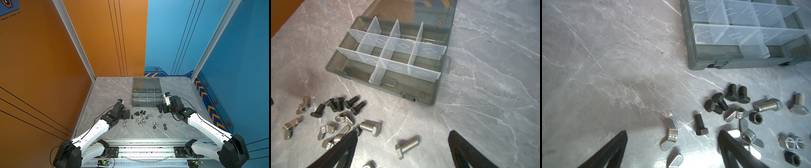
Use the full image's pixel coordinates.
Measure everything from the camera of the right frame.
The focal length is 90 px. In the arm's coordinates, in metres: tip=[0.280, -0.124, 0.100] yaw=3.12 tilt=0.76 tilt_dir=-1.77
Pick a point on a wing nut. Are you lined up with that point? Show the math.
Wing nut: pixel (669, 134)
Where the gripper would land if lowered vertically: (664, 125)
Error right in the picture ≈ 0.008 m
Error up in the picture ≈ -0.013 m
Picture right, in the arm's axes = (cos(yaw), sin(yaw)) = (cos(3.12), sin(3.12)) = (-1.000, 0.022)
Picture up, in the arm's axes = (-sin(yaw), cos(yaw)) = (-0.022, -1.000)
Move = error right × picture right + error up × picture up = 0.008 × (-1.000, 0.022) + (-0.013) × (-0.022, -1.000) = (-0.008, 0.013) m
Goal = tip + move = (0.280, -0.124) + (-0.008, 0.013) = (0.272, -0.111) m
Distance to move = √((-0.008)² + 0.013²) = 0.015 m
Lined up (within 0.02 m)? 0.015 < 0.02, so yes
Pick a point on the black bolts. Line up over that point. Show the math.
Black bolts: pixel (700, 125)
Where the gripper would land if lowered vertically: (664, 125)
Error right in the picture ≈ 0.065 m
Error up in the picture ≈ -0.001 m
Picture right, in the arm's axes = (cos(yaw), sin(yaw)) = (cos(3.12), sin(3.12)) = (-1.000, 0.022)
Picture up, in the arm's axes = (-sin(yaw), cos(yaw)) = (-0.022, -1.000)
Move = error right × picture right + error up × picture up = 0.065 × (-1.000, 0.022) + (-0.001) × (-0.022, -1.000) = (-0.065, 0.002) m
Goal = tip + move = (0.280, -0.124) + (-0.065, 0.002) = (0.215, -0.122) m
Distance to move = √((-0.065)² + 0.002²) = 0.065 m
Lined up before moving (within 0.02 m)? 0.065 ≥ 0.02, so no
